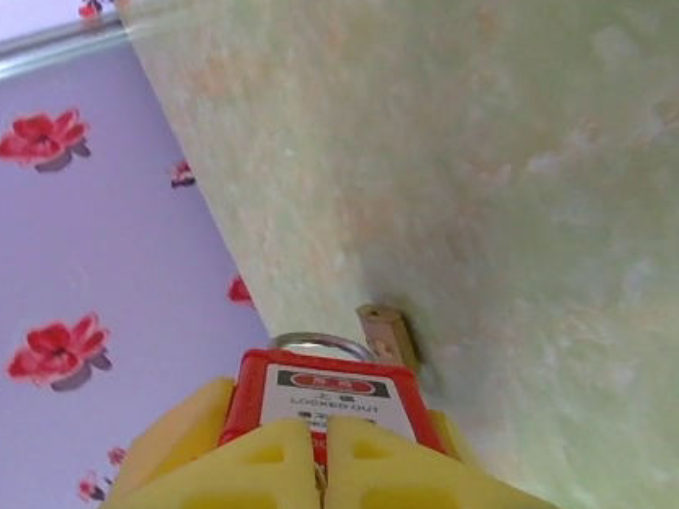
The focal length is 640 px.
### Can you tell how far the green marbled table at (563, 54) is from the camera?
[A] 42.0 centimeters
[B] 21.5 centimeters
B

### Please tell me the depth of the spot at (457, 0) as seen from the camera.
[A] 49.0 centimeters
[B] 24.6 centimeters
B

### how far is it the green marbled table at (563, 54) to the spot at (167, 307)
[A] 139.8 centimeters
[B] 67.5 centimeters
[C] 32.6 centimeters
B

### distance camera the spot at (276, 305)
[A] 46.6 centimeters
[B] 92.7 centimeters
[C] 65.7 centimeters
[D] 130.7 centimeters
C

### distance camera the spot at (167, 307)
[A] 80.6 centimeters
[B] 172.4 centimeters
A

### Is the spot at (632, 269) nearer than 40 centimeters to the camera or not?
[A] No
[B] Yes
B

